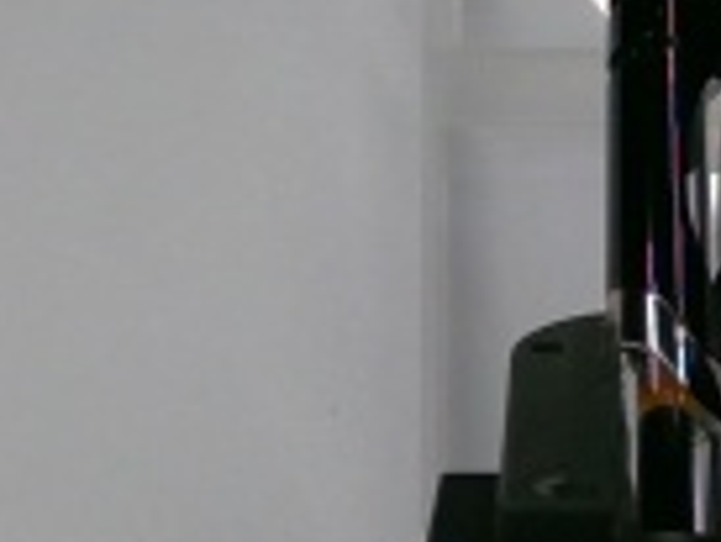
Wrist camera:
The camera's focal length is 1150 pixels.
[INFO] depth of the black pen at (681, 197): 4 in
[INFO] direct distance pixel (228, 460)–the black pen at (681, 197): 4 in
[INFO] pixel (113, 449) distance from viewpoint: 7 in
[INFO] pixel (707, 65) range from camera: 4 in
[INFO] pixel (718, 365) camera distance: 4 in
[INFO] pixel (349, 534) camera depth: 7 in
